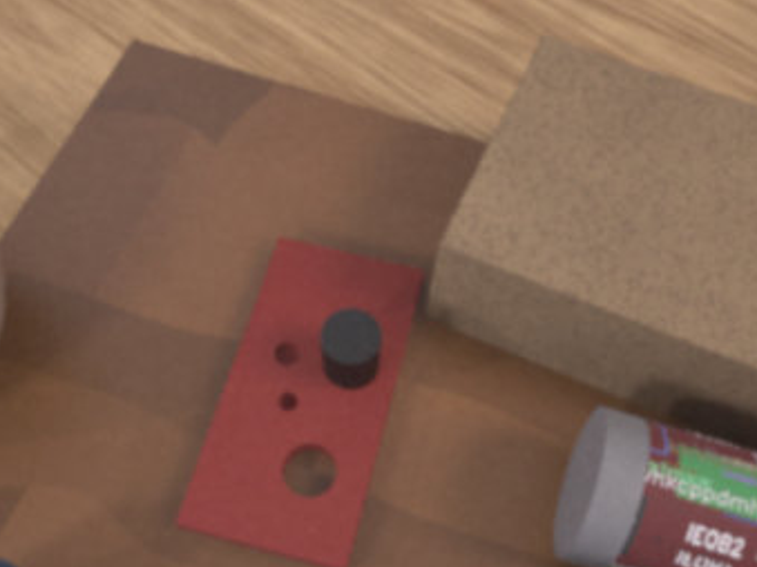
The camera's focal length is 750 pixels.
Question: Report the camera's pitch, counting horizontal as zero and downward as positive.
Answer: About 61°.

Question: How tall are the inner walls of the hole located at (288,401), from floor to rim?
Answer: About 0.7 cm.

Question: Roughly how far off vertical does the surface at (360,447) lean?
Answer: About 90°.

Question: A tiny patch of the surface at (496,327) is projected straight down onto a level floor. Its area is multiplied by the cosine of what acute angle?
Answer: About 90°.

